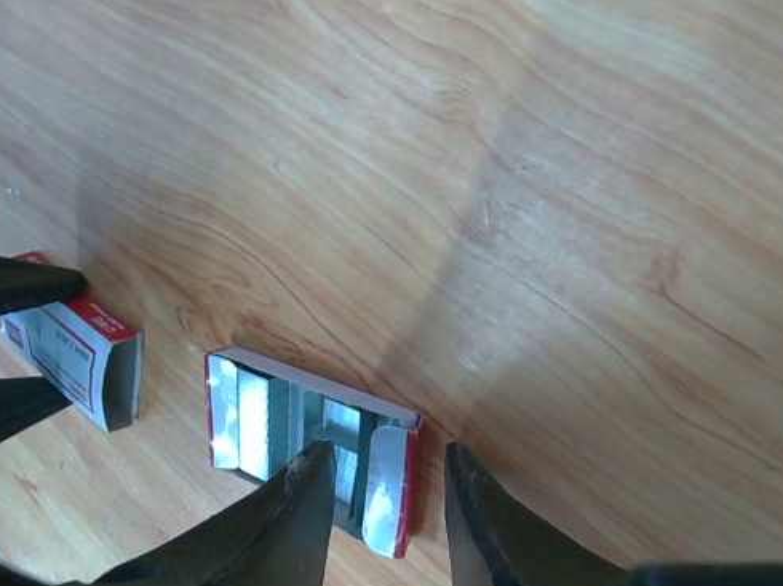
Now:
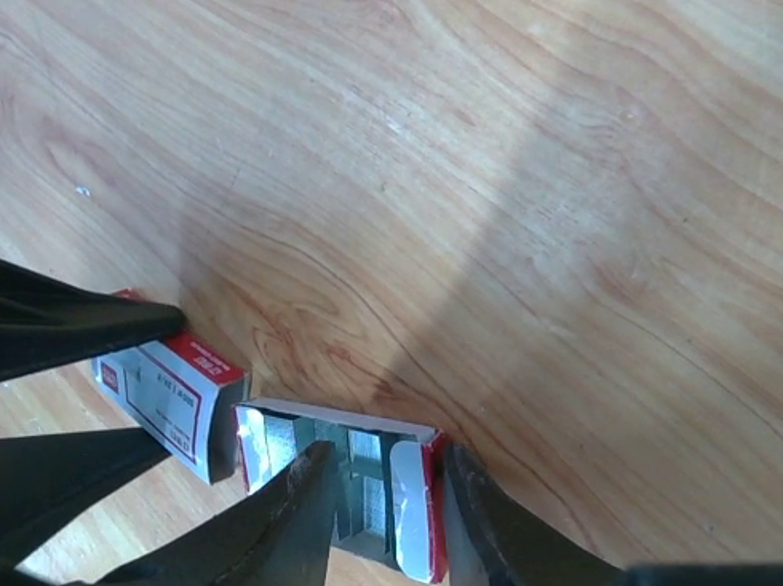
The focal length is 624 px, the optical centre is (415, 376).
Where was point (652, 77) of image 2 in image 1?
[485, 44]
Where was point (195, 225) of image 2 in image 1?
[117, 214]
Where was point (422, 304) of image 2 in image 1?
[319, 268]
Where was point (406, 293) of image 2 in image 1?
[305, 258]
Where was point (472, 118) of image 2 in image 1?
[345, 93]
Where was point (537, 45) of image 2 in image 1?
[391, 23]
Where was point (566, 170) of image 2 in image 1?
[425, 132]
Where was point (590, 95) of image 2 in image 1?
[438, 63]
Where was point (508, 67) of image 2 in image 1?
[370, 44]
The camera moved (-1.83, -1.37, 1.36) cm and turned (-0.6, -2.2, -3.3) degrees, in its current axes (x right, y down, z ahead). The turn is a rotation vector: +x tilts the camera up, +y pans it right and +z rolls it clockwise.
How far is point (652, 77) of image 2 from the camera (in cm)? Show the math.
Same point in image 1: (485, 44)
Lens distortion: small
Without the rotation = (485, 44) rotated by (0.6, 2.2, 3.3) degrees = (529, 39)
Disparity in x = 529 - 652 = -123 px
Pixels from centre = 529 - 415 = 114 px
Depth = (focal length * move right - pixels from centre * move ahead) / disparity = (624 * (-1.83) - 114 * 1.36) / (-123) = (-1141.92 - 155.04) / (-123) = -1296.96 / (-123) = 10.5 cm
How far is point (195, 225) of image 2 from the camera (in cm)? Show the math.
Same point in image 1: (117, 214)
Lens distortion: small
Without the rotation = (117, 214) rotated by (0.6, 2.2, 3.3) degrees = (155, 194)
Disparity in x = 155 - 195 = -40 px
Pixels from centre = 155 - 415 = -260 px
Depth = (focal length * move right - pixels from centre * move ahead) / disparity = (624 * (-1.83) - (-260) * 1.36) / (-40) = (-1141.92 - (-353.6)) / (-40) = -788.32 / (-40) = 19.7 cm
